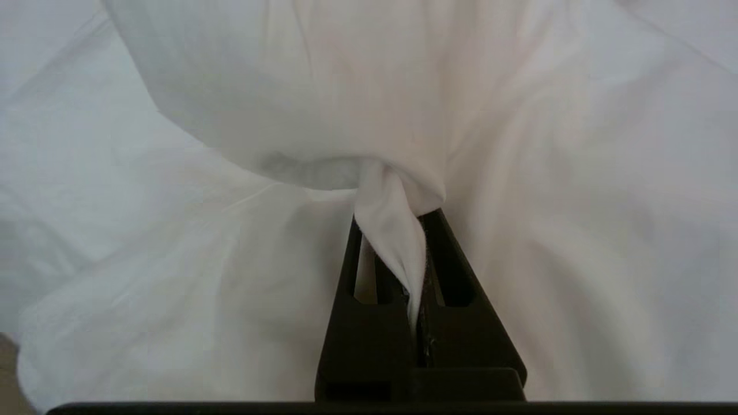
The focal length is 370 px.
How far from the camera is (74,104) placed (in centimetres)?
27.3

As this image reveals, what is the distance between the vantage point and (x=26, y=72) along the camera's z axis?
0.911 ft

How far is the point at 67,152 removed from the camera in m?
0.268

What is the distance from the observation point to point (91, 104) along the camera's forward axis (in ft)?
0.892

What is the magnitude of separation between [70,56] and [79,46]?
0.40 inches

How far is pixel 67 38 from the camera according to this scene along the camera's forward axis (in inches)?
11.13

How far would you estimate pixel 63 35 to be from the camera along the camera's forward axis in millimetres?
283

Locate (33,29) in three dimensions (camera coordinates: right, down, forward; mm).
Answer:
(-257, -140, 283)

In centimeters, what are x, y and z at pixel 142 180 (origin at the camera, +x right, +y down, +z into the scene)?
(-15.6, -2.2, 25.3)

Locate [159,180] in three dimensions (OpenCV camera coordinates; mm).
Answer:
(-143, -22, 252)

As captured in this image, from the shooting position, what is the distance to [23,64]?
0.278 m

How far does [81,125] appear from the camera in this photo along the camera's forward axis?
27.0 cm

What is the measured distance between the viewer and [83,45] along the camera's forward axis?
0.921ft
